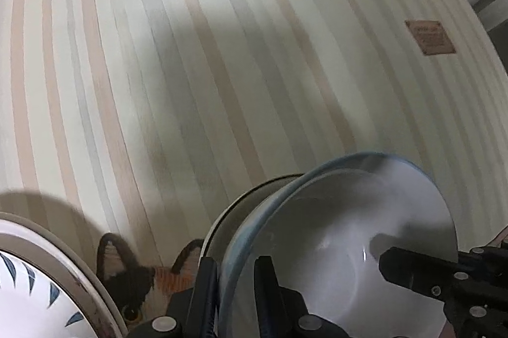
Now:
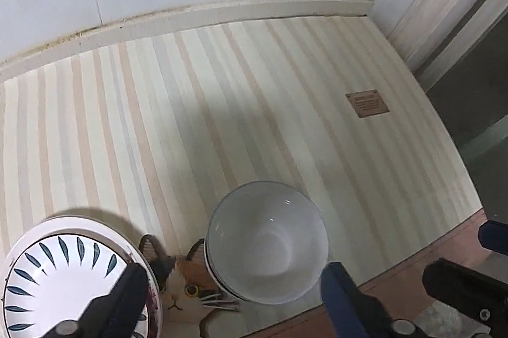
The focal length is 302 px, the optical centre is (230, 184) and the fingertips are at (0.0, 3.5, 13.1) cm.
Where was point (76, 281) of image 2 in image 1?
[14, 309]
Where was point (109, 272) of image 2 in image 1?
[54, 300]
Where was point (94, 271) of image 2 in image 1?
[33, 298]
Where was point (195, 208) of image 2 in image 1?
[183, 187]
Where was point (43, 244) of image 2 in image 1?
out of view
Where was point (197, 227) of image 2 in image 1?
[186, 219]
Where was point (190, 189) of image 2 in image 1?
[175, 155]
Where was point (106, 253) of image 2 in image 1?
[42, 277]
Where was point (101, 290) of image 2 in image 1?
[47, 323]
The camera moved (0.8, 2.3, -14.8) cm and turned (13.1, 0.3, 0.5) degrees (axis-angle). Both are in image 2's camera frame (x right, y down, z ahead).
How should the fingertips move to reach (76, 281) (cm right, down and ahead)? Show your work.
Match in image 1: (14, 309)
Lens distortion: too large to triangulate
Depth by eye ~ 29.3 cm
Right of the camera ~ -17.3 cm
Down from the camera ~ 10.9 cm
From the fingertips = (right, down, depth) - fingertips = (-17.3, 10.9, 29.3) - (0.0, 3.5, 13.1) = (-17.3, 7.4, 16.2) cm
Would closing now pinch that exact spot? no
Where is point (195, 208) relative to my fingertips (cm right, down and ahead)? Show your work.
Match in image 1: (183, 187)
Lens distortion: small
Without the rotation = (183, 187) rotated by (-13.1, -0.3, -0.5) degrees = (180, 258)
Shift in y = 258 - 208 = 50 px
Pixels from centre = 258 - 184 = 74 px
Depth = (focal length * move down - pixels from centre * move ahead) / shift = (302 * 2.3 - 74 * (-14.8)) / 50 = (694.6 - (-1095.2)) / 50 = 1789.8 / 50 = 35.8 cm
Right of the camera = (x - centre x) * depth / focal length = (195 - 230) * 35.8 / 302 = -4.1 cm
Down from the camera = (y - centre y) * depth / focal length = (208 - 184) * 35.8 / 302 = 2.8 cm
From the fingertips = (right, down, depth) - fingertips = (-4.1, 2.8, 35.8) - (0.0, 3.5, 13.1) = (-4.1, -0.7, 22.7) cm
Would closing now pinch that exact spot? no
